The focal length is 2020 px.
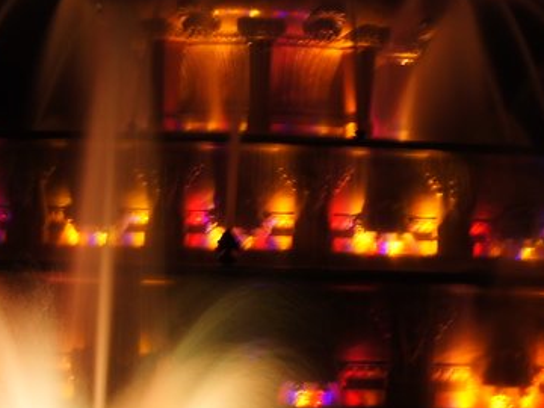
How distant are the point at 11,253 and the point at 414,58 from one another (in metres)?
9.12

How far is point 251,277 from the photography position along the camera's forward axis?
835 inches

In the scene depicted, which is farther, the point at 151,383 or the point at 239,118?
the point at 239,118

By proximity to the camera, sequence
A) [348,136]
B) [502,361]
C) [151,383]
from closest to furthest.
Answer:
[151,383] → [502,361] → [348,136]

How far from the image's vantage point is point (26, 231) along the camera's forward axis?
25.7 meters

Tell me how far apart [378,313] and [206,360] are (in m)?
1.94

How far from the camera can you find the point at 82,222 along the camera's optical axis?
1005 inches

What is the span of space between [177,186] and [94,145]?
1.16 m

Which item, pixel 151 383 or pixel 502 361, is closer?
pixel 151 383

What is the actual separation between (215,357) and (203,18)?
9321 mm

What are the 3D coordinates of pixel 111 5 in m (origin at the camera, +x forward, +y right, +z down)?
(30.18, -2.40, -2.97)

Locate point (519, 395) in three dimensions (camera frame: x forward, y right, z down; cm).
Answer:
(2213, 271, 210)

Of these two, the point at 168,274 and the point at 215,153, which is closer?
the point at 168,274

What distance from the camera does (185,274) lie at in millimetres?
21225

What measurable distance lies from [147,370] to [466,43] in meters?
14.9

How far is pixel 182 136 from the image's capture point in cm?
2538

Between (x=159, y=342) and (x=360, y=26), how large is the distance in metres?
9.96

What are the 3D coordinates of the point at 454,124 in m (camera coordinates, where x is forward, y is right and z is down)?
(33.80, 3.06, -1.33)

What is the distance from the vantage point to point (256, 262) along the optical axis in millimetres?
24883

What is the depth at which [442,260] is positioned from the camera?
2512 centimetres

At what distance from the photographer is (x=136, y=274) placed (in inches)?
821

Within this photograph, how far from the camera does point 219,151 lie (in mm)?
25361

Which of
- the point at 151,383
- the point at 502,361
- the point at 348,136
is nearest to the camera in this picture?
the point at 151,383
